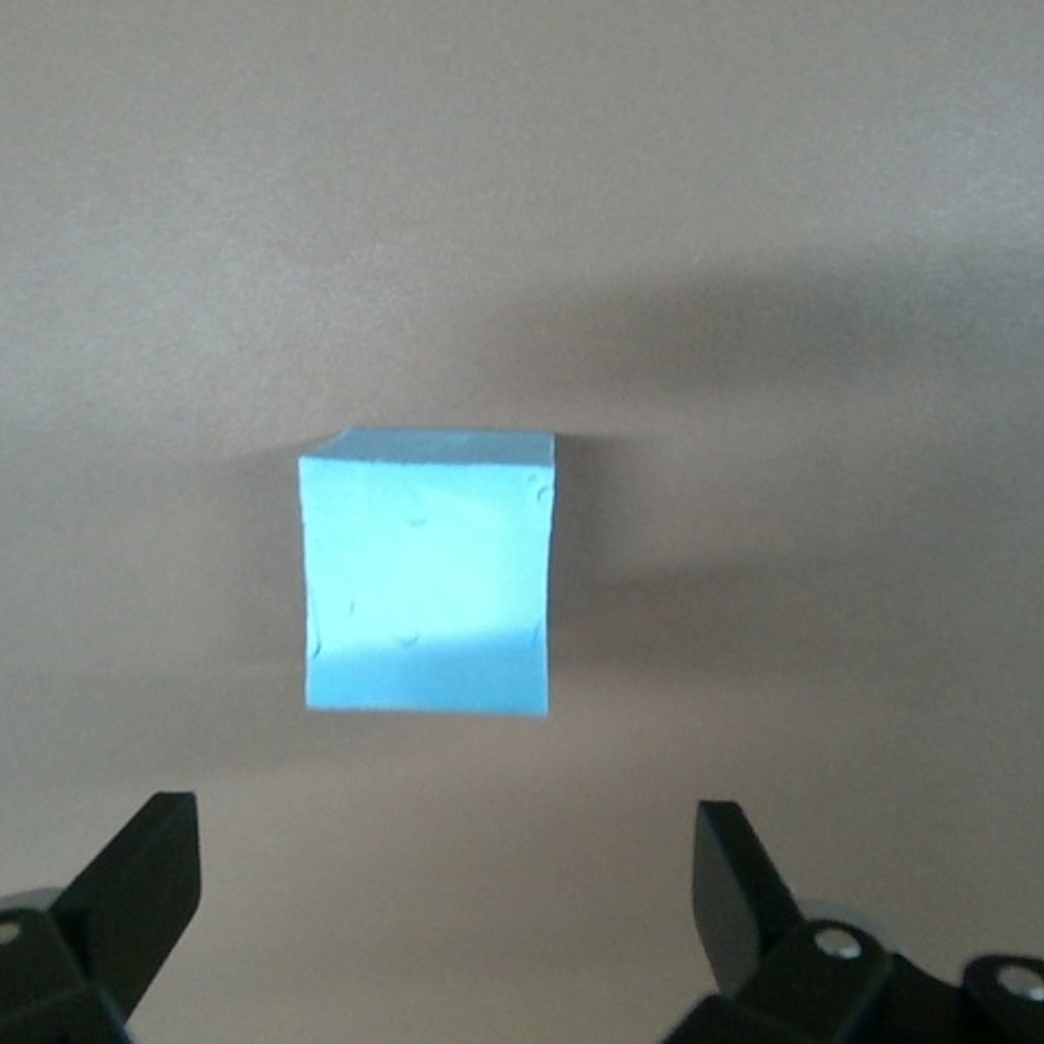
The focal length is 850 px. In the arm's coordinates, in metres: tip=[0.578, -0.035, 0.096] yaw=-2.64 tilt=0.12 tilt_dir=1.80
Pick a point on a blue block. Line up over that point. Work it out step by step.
Blue block: at (429, 523)
Where the gripper would land: (476, 671)
Gap right in the picture: about -0.005 m
Gap up in the picture: about 0.060 m
Picture right, in the arm's axes = (cos(yaw), sin(yaw)) = (cos(-2.64), sin(-2.64)) = (-0.877, -0.481)
Picture up, in the arm's axes = (-sin(yaw), cos(yaw)) = (0.481, -0.877)
Move = gap right * picture right + gap up * picture up = -0.005 * (-0.877, -0.481) + 0.060 * (0.481, -0.877) = (0.033, -0.050) m
Target = tip + move = (0.578, -0.035) + (0.033, -0.050) = (0.611, -0.085) m
Length of the move = sqrt(0.033^2 + (-0.050)^2) = 0.060 m
Lined up before the move (within 0.02 m)? 0.060 >= 0.02, so no
